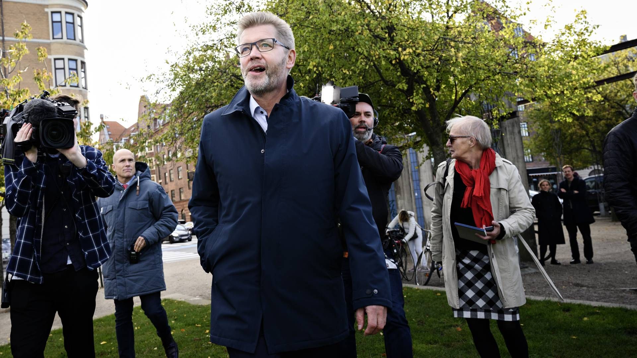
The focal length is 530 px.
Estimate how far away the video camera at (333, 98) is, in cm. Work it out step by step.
Edges: (316, 90), (355, 110)
Actual span ≈ 29.5 cm
Span in pixels = √((355 − 316)² + (110 − 90)²) = 44 px
Distance from the camera = focal length × actual span / span in pixels = 530 × 29.5 / 44 = 355.3 cm
